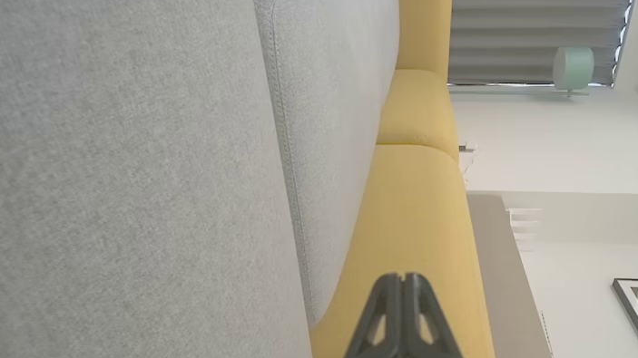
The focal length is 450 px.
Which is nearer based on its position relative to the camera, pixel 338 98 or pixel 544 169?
pixel 338 98

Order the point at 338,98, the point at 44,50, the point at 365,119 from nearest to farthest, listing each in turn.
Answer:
the point at 44,50 → the point at 338,98 → the point at 365,119

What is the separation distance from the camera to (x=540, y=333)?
45.94 inches

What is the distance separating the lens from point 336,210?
0.764 meters

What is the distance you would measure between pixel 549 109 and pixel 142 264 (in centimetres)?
334.3

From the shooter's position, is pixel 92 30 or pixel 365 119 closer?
pixel 92 30

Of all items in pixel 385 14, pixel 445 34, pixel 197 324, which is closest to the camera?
pixel 197 324

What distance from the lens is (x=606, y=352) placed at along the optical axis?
1.376 m

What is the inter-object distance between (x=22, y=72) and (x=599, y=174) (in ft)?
7.877

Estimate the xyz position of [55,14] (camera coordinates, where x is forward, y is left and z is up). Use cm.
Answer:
(17.6, 8.9, 5.5)

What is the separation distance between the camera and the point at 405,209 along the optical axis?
1241 mm

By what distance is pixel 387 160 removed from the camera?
61.36 inches

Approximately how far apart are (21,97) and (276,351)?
0.276m

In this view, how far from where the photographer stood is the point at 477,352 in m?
0.775

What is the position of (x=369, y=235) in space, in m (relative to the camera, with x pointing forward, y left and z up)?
(1.128, -0.129, -0.143)

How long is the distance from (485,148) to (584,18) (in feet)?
5.955

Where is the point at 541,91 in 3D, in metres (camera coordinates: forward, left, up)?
(3.426, -1.763, 0.712)

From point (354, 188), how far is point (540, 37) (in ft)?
10.726

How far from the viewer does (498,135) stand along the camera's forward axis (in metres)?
2.619

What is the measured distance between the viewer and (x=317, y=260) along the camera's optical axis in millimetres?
711

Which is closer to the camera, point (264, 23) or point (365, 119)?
point (264, 23)

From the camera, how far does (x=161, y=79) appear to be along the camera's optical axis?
0.235m

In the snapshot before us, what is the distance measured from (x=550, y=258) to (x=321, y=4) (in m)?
1.718
